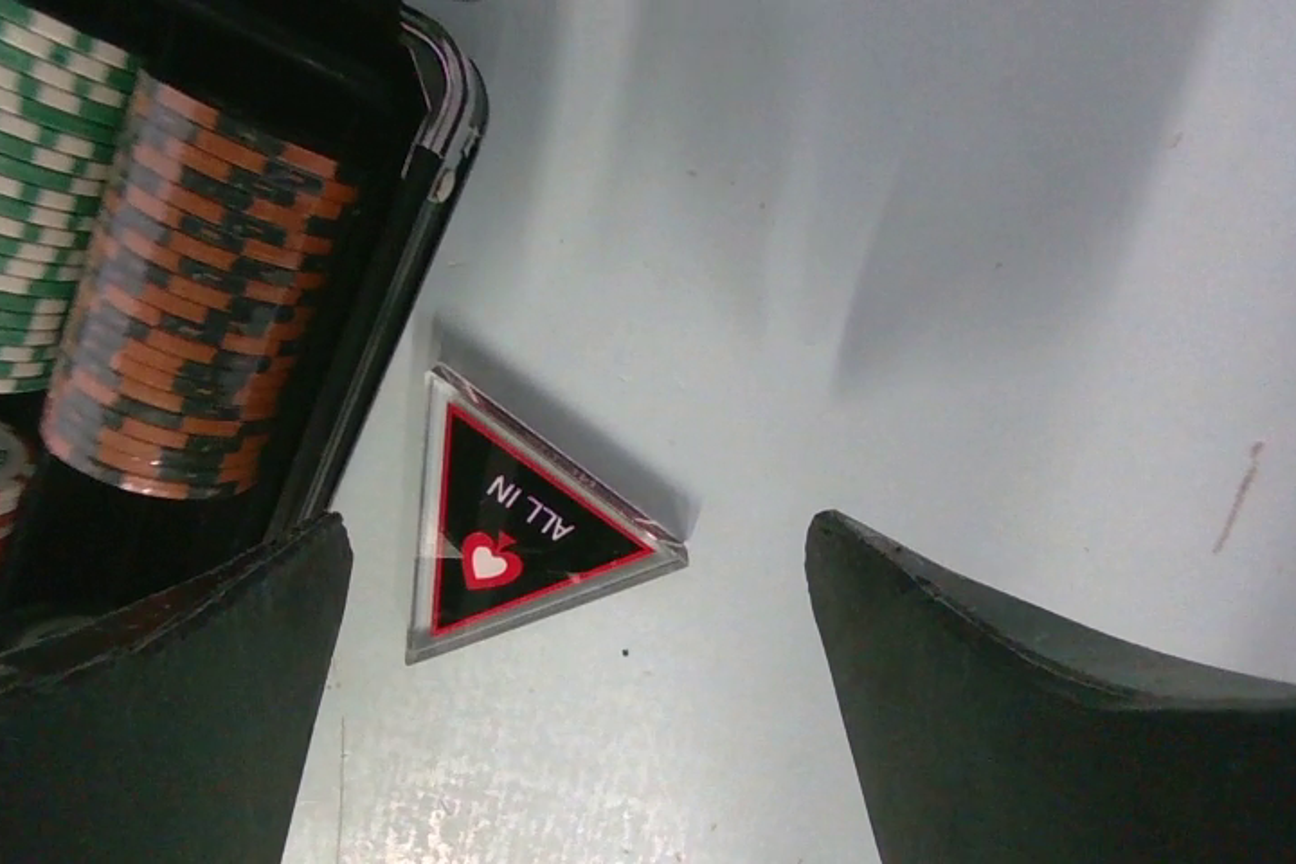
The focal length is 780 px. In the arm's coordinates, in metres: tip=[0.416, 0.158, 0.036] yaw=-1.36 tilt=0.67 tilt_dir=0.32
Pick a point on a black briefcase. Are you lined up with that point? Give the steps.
Black briefcase: at (427, 171)
Spot straight below the gripper: (583, 491)
Error right in the image ≈ -0.023 m
Error up in the image ≈ 0.064 m
Image right, in the arm's axes = (cos(yaw), sin(yaw)) = (cos(-1.36), sin(-1.36)) = (0.209, -0.978)
Image up, in the arm's axes = (-sin(yaw), cos(yaw)) = (0.978, 0.209)
Move = error right × image right + error up × image up = -0.023 × (0.209, -0.978) + 0.064 × (0.978, 0.209) = (0.058, 0.036) m
New position = tip + move = (0.416, 0.158) + (0.058, 0.036) = (0.474, 0.194) m
Distance to move = √(0.058² + 0.036²) = 0.068 m
Lined up (within 0.02 m)? 0.068 ≥ 0.02, so no
